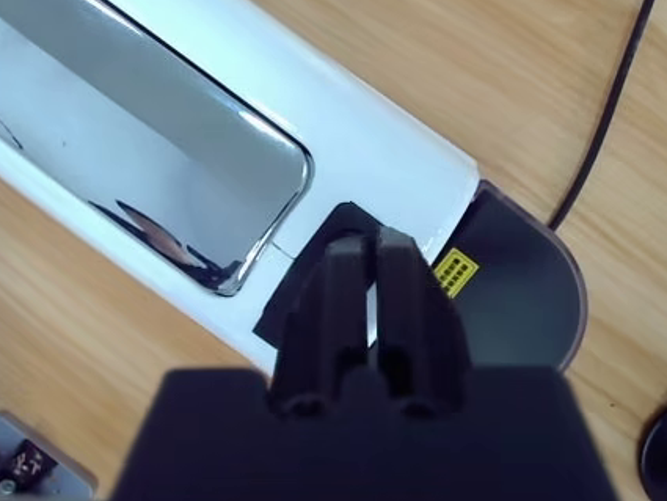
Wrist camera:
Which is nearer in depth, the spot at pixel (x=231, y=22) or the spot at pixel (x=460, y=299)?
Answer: The spot at pixel (x=231, y=22)
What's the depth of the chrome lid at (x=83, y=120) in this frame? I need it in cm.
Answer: 13.8 cm
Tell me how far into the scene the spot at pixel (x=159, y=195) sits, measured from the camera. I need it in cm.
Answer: 13.7 cm
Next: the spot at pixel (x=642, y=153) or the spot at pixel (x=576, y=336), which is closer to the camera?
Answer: The spot at pixel (x=576, y=336)
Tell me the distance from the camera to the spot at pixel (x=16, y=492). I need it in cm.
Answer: 38.8 cm
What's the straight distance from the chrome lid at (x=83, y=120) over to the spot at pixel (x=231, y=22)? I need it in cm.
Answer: 5.1 cm
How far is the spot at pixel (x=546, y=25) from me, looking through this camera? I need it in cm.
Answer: 31.0 cm
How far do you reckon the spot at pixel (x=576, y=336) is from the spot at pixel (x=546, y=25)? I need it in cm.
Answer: 23.8 cm
